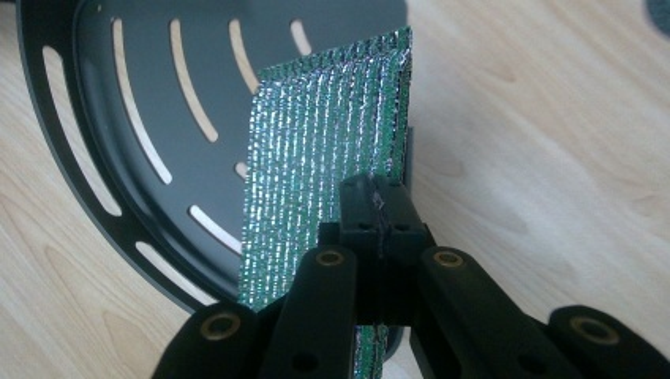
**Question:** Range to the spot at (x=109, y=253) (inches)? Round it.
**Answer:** around 9 in

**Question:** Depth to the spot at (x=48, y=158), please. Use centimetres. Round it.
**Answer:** around 23 cm

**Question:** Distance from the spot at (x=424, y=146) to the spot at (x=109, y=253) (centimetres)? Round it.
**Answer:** around 21 cm

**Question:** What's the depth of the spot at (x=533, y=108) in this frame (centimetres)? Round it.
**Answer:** around 21 cm

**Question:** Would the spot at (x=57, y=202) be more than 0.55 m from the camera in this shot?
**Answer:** no

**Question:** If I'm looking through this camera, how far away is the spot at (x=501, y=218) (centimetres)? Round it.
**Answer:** around 20 cm

